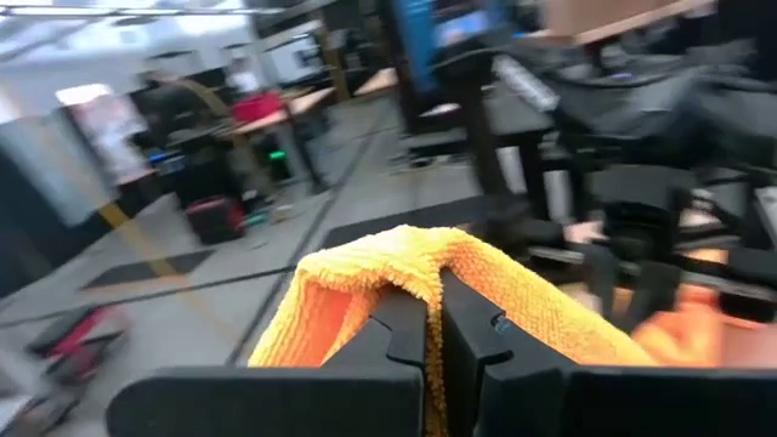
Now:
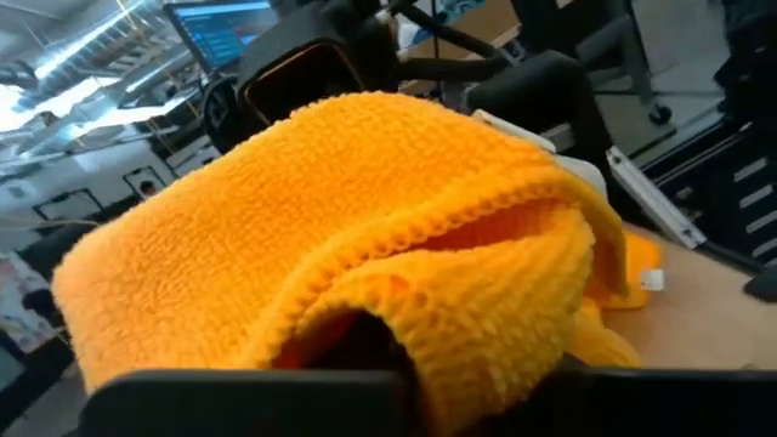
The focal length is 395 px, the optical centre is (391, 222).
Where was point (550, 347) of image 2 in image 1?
on the gripper
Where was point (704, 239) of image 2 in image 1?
out of view
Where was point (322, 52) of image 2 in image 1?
moved
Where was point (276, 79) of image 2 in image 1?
moved
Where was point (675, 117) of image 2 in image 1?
out of view
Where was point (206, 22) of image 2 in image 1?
out of view
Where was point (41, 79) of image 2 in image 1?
out of view
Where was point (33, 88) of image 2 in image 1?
out of view
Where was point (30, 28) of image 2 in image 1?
out of view
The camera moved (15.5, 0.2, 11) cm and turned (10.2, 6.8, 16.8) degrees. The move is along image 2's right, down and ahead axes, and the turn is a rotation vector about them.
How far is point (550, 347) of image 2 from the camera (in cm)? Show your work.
In image 1: it moves with the camera, so can't triangulate
Estimated depth ~ 5.9 cm
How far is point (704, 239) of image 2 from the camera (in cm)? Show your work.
In image 1: out of view, so can't triangulate
Estimated depth ~ 43.9 cm
